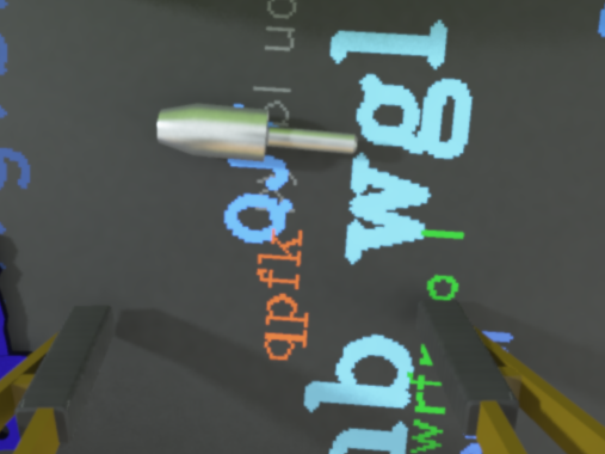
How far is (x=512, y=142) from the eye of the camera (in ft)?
0.415

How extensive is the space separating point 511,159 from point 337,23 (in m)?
0.046

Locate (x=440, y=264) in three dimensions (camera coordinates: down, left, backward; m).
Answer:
(0.008, -0.029, -0.130)

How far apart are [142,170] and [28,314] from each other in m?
0.041

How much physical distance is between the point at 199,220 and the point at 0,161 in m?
0.044

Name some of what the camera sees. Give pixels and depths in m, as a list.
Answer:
- plug (239, 133): 0.114 m

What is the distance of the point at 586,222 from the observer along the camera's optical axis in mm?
130

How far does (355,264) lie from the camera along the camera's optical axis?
0.130 metres

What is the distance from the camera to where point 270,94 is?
0.124m

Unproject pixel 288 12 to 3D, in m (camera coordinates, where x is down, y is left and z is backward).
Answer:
(-0.044, 0.003, -0.121)

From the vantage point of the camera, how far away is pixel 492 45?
0.405ft

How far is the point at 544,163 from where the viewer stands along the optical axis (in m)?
0.127

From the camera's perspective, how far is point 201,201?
12.7 centimetres

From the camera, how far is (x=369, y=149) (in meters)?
0.126
